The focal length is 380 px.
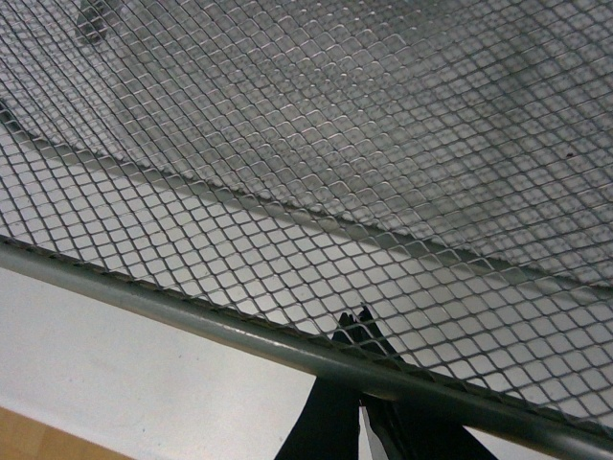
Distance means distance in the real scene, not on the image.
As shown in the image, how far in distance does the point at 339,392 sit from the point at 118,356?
14.8 cm

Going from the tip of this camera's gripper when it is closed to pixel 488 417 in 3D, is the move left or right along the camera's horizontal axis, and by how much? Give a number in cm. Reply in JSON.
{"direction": "right", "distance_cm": 2.4}

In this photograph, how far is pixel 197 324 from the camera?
72 mm

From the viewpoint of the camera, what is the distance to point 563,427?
0.215ft

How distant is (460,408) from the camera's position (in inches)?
2.66

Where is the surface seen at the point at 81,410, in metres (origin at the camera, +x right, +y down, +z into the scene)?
(-0.107, 0.083, 0.179)

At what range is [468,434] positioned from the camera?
62 millimetres

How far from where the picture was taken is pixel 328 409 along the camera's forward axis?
0.066m

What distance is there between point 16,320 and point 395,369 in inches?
7.95

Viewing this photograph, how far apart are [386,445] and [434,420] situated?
1.2 centimetres

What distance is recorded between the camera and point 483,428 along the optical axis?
0.068m

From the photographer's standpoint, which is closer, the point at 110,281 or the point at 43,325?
the point at 110,281

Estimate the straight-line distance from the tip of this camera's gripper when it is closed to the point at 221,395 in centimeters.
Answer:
9.6

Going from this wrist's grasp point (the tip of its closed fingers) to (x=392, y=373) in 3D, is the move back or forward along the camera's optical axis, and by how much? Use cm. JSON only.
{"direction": "back", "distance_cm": 2.8}

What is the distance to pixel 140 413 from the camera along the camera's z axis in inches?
6.85

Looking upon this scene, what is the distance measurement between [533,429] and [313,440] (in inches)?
1.53

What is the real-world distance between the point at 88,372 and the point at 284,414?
0.319 feet

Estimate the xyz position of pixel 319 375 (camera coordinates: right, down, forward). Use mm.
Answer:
(2, 27, 72)

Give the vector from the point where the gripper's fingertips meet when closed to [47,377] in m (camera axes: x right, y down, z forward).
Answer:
(-0.134, 0.047, 0.084)

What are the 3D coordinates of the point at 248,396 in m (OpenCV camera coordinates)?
(-0.026, 0.071, 0.167)

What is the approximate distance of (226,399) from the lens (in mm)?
168

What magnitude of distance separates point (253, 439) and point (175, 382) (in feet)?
0.142

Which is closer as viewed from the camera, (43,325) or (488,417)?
(488,417)

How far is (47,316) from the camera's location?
18.8 centimetres
